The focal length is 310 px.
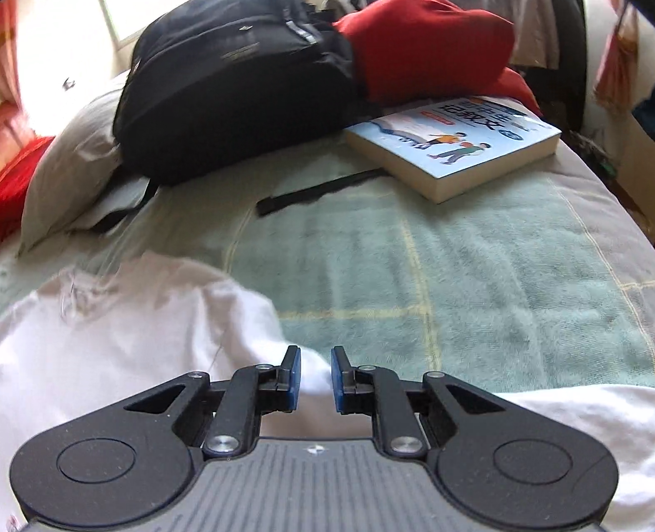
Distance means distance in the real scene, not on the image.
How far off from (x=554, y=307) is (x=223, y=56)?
0.400 metres

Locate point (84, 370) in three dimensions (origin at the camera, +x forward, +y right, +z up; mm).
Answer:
(199, -211, -88)

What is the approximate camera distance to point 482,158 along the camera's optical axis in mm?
283

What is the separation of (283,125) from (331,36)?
0.150m

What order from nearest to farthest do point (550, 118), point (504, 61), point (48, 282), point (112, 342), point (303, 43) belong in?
point (112, 342) < point (303, 43) < point (48, 282) < point (504, 61) < point (550, 118)

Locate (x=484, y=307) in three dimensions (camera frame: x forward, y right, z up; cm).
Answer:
(19.3, 10.8, -2.7)

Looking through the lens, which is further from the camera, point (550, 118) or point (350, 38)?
point (550, 118)

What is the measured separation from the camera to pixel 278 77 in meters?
0.295

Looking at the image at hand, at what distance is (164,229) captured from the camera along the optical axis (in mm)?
334

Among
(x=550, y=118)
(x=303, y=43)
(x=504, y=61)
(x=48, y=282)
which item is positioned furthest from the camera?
(x=550, y=118)

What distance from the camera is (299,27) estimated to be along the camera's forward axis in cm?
30.9

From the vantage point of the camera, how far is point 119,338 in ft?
0.714

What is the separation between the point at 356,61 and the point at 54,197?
2.071 ft

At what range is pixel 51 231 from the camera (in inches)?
18.33

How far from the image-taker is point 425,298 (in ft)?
0.682

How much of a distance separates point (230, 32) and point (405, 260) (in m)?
0.355

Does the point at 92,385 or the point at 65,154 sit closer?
the point at 92,385

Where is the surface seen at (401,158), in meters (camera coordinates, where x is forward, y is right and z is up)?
(0.303, 0.077, 0.112)

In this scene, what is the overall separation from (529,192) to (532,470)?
31.5 centimetres

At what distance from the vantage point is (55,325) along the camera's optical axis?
255mm

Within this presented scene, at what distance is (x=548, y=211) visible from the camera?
25.0 centimetres

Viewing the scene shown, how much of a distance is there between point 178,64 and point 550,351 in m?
0.475

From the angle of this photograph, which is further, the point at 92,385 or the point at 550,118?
the point at 550,118
